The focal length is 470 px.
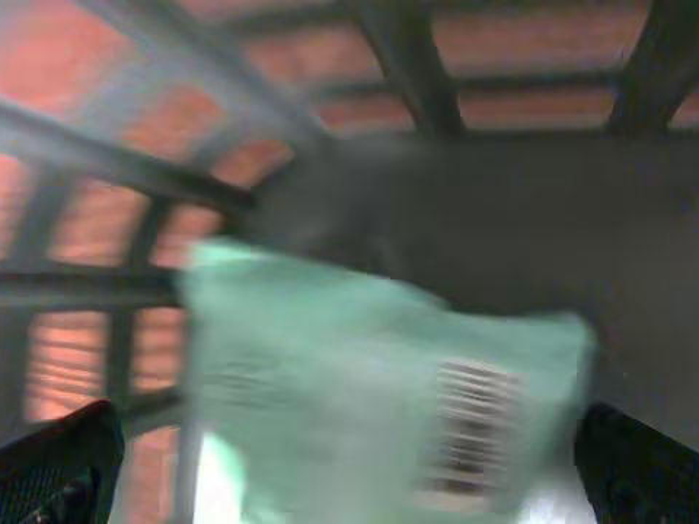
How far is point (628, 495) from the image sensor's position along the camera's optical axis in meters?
0.082

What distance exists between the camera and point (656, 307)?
122mm

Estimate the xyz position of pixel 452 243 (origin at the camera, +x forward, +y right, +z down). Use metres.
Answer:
(0.141, 0.031, -0.005)

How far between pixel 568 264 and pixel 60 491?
4.96 inches

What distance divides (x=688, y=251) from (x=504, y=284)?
0.150 feet

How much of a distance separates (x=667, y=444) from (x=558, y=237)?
0.221ft

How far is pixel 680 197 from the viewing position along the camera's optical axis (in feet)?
0.394

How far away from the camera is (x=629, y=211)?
0.124m

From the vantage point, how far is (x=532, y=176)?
0.439 ft

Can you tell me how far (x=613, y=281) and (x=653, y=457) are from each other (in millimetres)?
62

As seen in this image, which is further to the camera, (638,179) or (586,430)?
(638,179)

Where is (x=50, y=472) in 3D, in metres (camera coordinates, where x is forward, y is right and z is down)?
(0.075, -0.048, 0.034)

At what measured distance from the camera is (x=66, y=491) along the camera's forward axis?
0.263 ft

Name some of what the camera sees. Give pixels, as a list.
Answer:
- blurred green packet (373, 393)

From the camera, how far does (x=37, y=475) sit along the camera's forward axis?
2.83 inches

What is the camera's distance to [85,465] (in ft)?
0.280

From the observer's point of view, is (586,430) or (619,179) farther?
(619,179)
